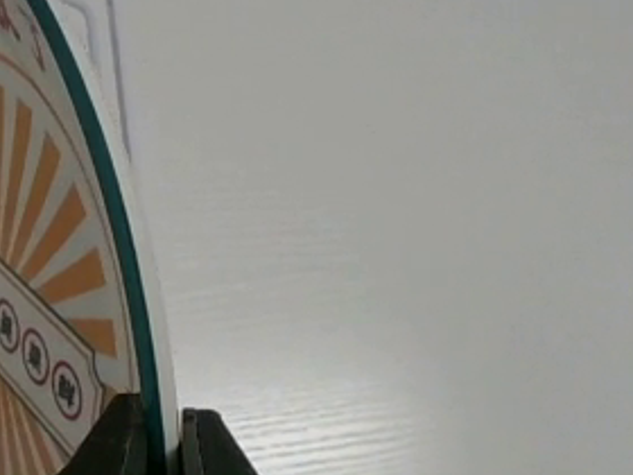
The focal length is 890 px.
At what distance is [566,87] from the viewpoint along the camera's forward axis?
506 millimetres

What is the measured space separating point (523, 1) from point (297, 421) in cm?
26.3

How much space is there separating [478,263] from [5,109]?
1.041 ft

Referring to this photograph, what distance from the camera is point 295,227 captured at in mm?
433

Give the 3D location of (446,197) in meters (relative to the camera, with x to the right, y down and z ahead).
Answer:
(0.063, -0.019, 0.465)

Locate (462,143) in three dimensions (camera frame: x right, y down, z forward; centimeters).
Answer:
(7.2, -4.7, 47.6)

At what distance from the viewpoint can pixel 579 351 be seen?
0.468 metres

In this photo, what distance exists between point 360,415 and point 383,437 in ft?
0.049

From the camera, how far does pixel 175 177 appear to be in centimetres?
41.9

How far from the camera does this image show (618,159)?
50.5 cm

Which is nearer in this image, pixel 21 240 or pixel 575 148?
pixel 21 240

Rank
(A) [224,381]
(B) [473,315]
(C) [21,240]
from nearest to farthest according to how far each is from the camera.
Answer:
(C) [21,240] → (A) [224,381] → (B) [473,315]

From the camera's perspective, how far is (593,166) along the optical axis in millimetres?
499

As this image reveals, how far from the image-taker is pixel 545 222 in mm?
480

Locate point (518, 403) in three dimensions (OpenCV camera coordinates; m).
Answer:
(0.097, 0.082, 0.449)

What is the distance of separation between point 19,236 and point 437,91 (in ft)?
1.071

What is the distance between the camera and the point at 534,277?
0.470 m

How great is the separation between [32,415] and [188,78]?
0.269 meters

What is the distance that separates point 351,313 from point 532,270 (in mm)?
101

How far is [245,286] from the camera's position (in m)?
0.417

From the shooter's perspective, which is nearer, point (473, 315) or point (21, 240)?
point (21, 240)

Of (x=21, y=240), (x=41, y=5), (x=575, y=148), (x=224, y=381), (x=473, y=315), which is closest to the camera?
(x=41, y=5)
